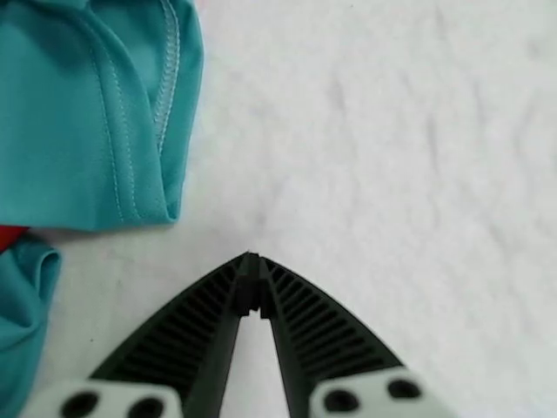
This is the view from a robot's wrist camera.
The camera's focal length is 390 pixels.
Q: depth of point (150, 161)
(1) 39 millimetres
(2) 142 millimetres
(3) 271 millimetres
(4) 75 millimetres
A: 2
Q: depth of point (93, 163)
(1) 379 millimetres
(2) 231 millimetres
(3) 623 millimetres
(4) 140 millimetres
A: 4
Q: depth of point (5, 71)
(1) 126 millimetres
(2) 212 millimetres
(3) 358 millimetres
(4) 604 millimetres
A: 1
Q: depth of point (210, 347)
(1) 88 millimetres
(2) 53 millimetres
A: 1
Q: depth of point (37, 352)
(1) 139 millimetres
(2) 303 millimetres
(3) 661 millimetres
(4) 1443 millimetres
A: 1
